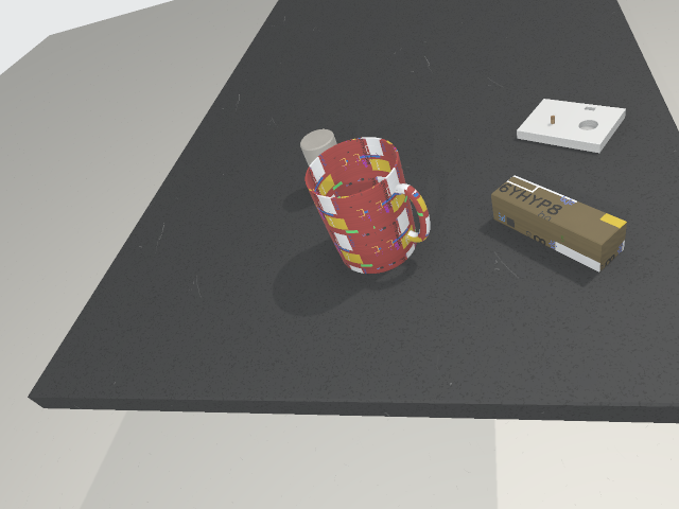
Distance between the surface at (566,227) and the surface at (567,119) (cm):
21
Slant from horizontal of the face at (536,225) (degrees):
90
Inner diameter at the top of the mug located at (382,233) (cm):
9
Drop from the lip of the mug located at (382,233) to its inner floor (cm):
11
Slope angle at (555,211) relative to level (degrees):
0
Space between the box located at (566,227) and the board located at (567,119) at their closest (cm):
10
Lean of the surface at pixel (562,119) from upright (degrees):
90
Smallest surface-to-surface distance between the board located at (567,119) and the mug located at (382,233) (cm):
18
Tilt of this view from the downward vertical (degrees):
48
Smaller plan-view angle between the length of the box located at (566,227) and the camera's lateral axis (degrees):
53
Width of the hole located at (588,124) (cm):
2
